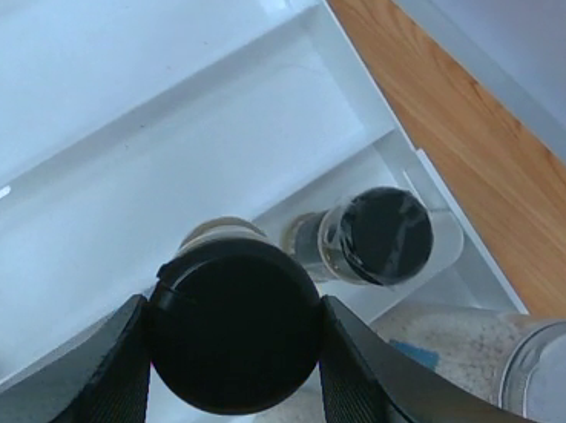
Given the white tray and the plastic-wrapped black cap at x=387, y=229, return the one closer to the camera.
1. the white tray 2. the plastic-wrapped black cap
Answer: 2. the plastic-wrapped black cap
Width across the plastic-wrapped black cap at x=387, y=229, please.
1. 0.8in 2. 0.4in 3. 1.6in
Answer: 3. 1.6in
